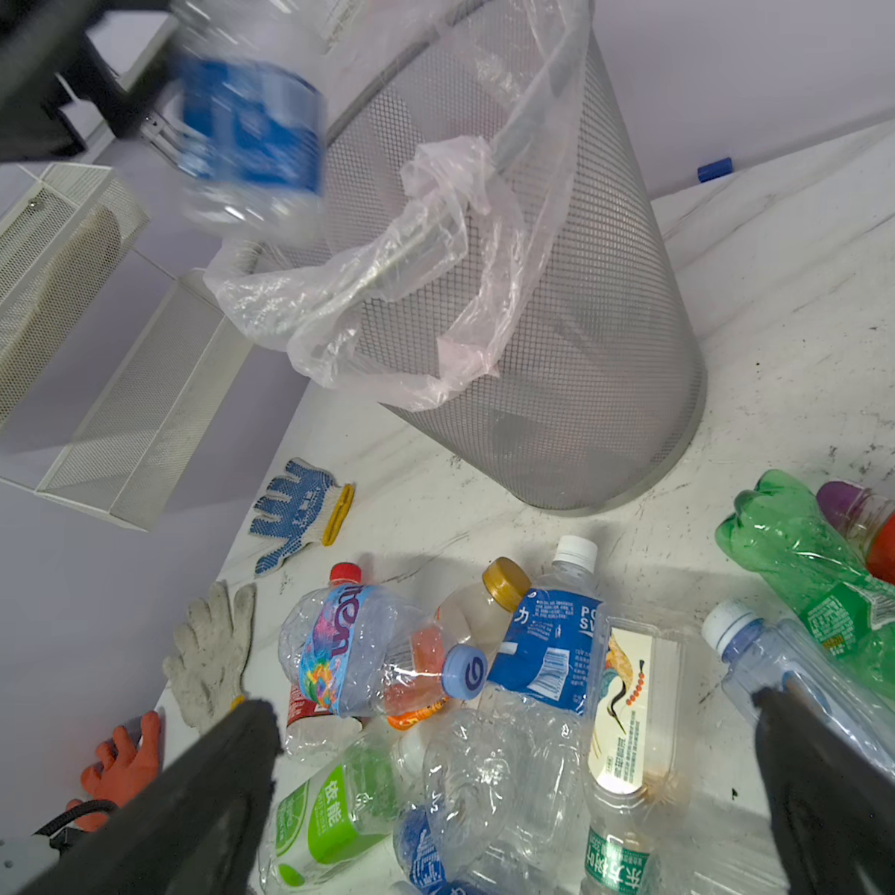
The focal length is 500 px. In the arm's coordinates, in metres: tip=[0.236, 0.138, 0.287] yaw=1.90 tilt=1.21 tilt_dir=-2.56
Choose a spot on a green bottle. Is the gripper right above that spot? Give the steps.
Green bottle: at (887, 635)
Where the gripper would land: (786, 805)
Gap right in the picture ≈ 0.074 m
Gap up in the picture ≈ 0.060 m
Picture right, in the arm's axes = (cos(yaw), sin(yaw)) = (cos(1.90), sin(1.90)) = (-0.323, 0.946)
Picture up, in the arm's axes = (-sin(yaw), cos(yaw)) = (-0.946, -0.323)
Move = gap right × picture right + gap up × picture up = 0.074 × (-0.323, 0.946) + 0.060 × (-0.946, -0.323) = (-0.081, 0.051) m
Goal = tip + move = (0.236, 0.138) + (-0.081, 0.051) = (0.155, 0.189) m
Length of the move = √((-0.081)² + 0.051²) = 0.096 m
Lined up (within 0.02 m)? 0.096 ≥ 0.02, so no
